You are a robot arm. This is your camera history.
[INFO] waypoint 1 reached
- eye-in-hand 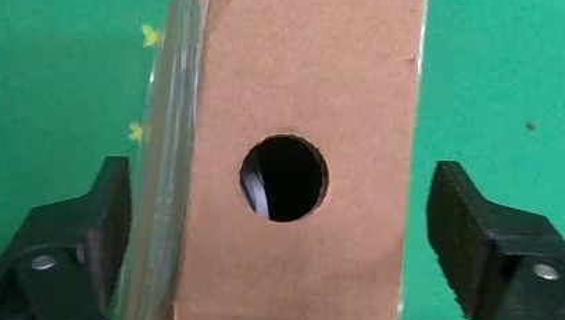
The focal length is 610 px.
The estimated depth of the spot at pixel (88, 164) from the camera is 37 cm.
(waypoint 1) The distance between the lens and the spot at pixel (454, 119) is 43 cm.
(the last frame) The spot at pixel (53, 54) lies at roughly 37 cm from the camera.
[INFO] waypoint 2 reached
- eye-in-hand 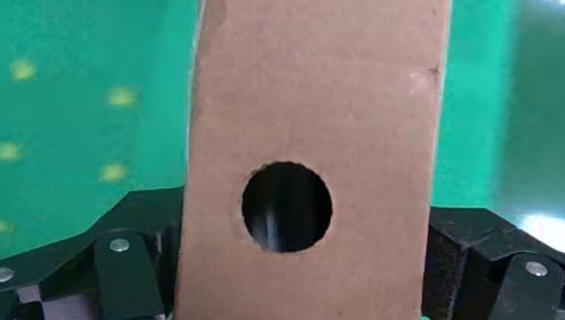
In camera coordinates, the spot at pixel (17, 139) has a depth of 43 cm.
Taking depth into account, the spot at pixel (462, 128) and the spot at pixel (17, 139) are 39 cm apart.
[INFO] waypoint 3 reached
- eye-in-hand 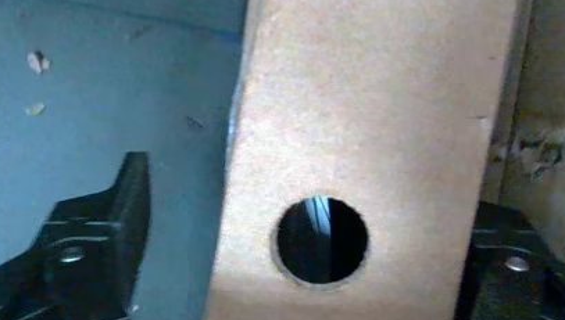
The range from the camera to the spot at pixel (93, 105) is 25 cm.
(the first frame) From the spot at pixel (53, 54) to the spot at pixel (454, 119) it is 27 cm.
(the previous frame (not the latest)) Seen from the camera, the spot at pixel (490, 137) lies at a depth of 58 cm.
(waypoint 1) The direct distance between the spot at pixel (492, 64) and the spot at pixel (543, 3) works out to 6 cm.
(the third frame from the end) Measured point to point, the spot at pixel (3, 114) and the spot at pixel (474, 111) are 31 cm apart.
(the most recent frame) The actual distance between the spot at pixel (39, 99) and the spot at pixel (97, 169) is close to 4 cm.
